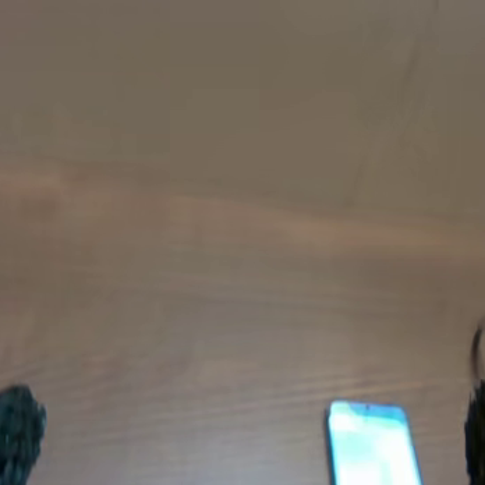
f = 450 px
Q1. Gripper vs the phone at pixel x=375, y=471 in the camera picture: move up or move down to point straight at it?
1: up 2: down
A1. 2

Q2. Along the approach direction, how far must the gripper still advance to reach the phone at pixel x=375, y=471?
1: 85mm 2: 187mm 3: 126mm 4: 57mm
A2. 2

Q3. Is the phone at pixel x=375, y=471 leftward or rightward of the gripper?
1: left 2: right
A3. 2

